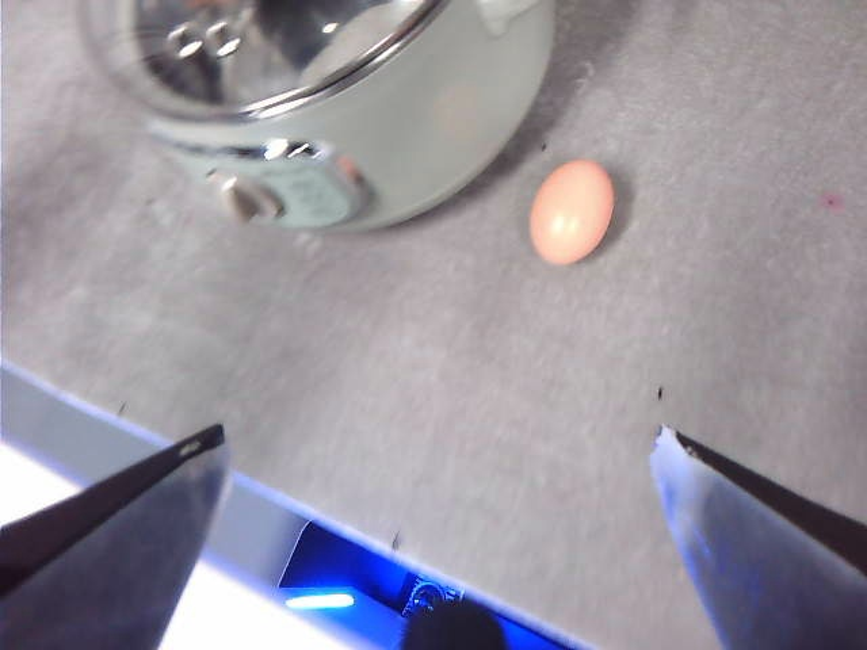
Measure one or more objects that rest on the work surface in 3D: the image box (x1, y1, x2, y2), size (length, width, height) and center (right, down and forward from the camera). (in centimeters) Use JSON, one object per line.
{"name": "brown egg", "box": [530, 160, 614, 264], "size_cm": [5.5, 4.0, 3.8], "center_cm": [7.8, -5.8, 33.8]}

